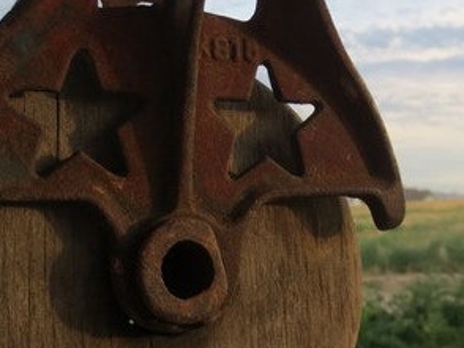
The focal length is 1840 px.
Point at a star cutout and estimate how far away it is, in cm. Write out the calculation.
Location: (78, 118)
Opposite edges: (27, 90), (125, 158)
Span in pixels = √((125 - 27)² + (158 - 90)²) = 119 px
Actual span ≈ 3.7 cm
Depth = focal length × actual span / span in pixels = 1840 × 3.7 / 119 = 57.2 cm
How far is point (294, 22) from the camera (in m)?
0.60
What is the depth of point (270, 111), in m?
0.60
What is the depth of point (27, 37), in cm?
54.1
